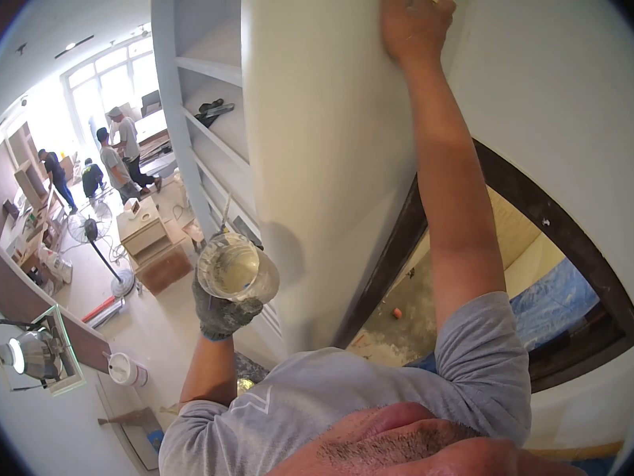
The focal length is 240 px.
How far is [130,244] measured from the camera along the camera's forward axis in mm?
1563

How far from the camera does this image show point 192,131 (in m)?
1.088

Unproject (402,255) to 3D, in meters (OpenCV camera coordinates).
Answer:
(0.288, 0.058, 0.781)

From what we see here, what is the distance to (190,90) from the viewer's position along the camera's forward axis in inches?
32.99

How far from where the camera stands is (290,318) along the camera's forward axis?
2.566 feet

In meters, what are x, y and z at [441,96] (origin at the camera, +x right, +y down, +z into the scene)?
(0.141, -0.163, 0.217)

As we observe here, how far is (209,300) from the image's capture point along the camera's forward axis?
0.971ft

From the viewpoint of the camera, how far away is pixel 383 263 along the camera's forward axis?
2.802ft

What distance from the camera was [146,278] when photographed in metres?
1.884

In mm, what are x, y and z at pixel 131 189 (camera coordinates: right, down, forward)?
(-2129, -552, 2137)

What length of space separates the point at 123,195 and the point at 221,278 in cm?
292.8

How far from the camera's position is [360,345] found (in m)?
2.028

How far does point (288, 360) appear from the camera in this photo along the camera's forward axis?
0.438m
